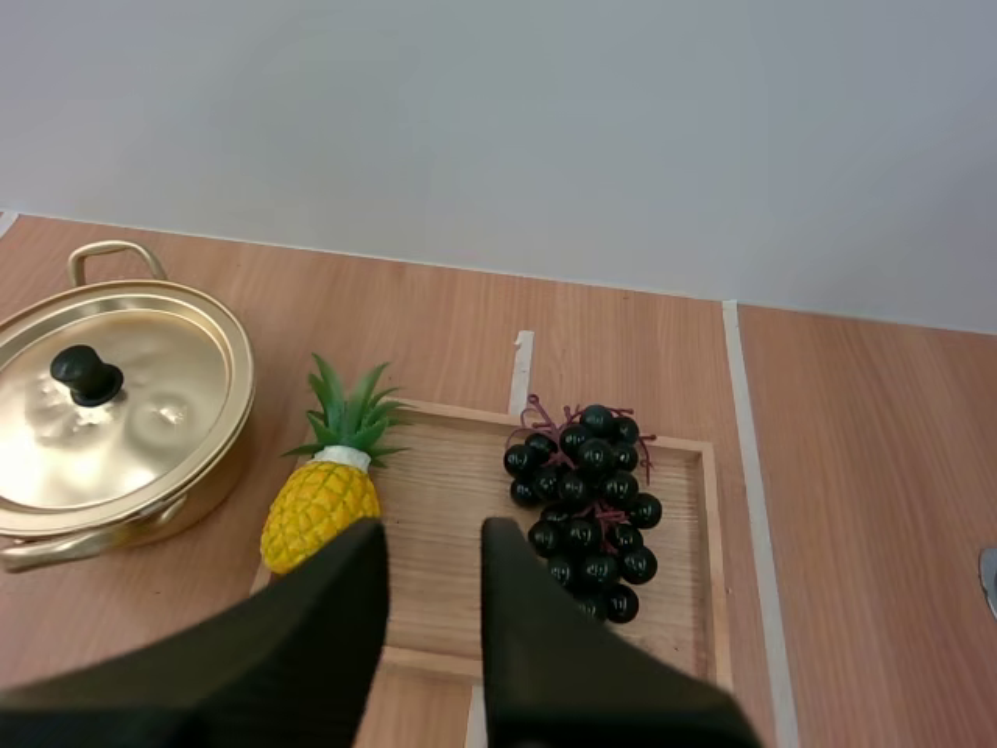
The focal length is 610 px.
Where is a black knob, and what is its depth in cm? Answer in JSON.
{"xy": [91, 381], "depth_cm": 31.7}
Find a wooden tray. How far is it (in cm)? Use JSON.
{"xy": [441, 486], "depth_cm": 38.3}
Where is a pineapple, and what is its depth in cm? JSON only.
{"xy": [327, 494], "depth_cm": 31.6}
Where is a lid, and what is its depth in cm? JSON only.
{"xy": [126, 374], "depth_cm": 33.8}
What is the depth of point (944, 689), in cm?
33.8
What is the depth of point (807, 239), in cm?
43.8
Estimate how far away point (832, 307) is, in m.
0.49
